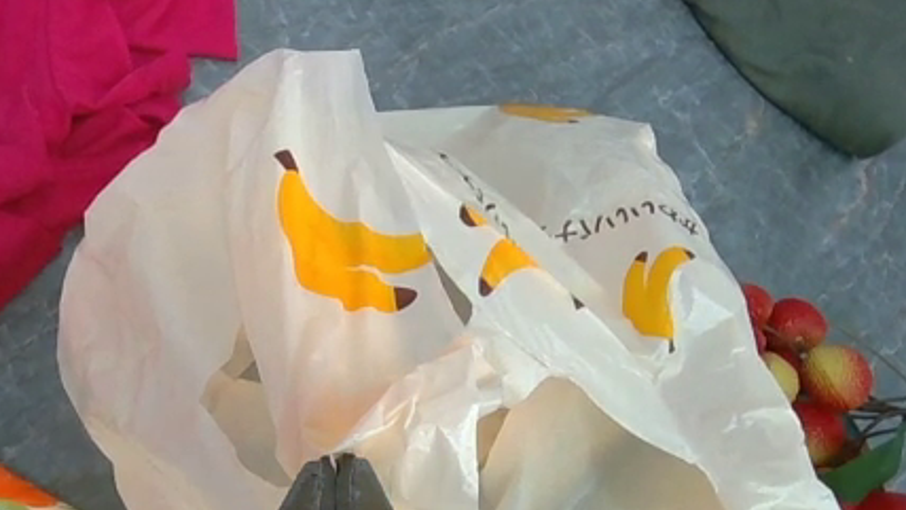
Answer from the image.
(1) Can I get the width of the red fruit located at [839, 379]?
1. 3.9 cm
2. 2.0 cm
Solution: 1. 3.9 cm
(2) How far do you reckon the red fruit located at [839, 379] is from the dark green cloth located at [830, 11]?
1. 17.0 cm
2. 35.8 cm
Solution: 2. 35.8 cm
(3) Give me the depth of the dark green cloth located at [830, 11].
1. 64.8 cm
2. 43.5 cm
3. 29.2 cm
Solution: 1. 64.8 cm
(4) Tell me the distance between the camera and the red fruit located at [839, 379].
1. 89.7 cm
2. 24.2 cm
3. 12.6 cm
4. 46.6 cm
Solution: 4. 46.6 cm
